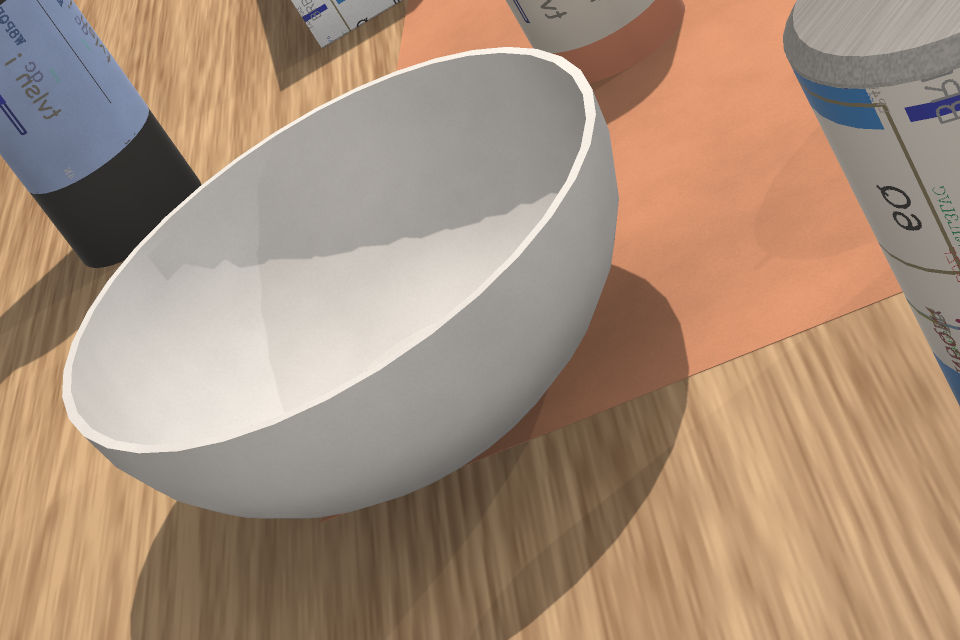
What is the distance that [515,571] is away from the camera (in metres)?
0.498

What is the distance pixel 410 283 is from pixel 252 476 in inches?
5.70

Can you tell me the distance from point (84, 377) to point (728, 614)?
0.220m

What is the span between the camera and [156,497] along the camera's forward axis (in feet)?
2.042

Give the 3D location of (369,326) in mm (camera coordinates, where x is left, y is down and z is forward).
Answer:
(36, 2, 623)

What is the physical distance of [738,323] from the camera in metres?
0.534

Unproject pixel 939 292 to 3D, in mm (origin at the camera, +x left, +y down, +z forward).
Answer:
(-100, -6, 416)

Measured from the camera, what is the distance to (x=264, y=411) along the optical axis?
0.604 meters

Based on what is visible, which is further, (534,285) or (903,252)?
(534,285)

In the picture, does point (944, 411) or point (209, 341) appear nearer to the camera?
point (944, 411)

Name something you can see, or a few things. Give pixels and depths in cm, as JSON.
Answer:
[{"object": "bowl", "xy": [353, 289], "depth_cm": 62.9}]

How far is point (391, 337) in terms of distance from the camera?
2.019 feet

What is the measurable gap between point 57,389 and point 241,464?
0.252m

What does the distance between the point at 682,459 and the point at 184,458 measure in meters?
0.129

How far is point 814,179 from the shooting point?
1.878 feet

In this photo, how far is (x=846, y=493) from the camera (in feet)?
1.503

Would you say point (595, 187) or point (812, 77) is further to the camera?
point (595, 187)

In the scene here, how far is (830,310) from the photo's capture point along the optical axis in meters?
0.517
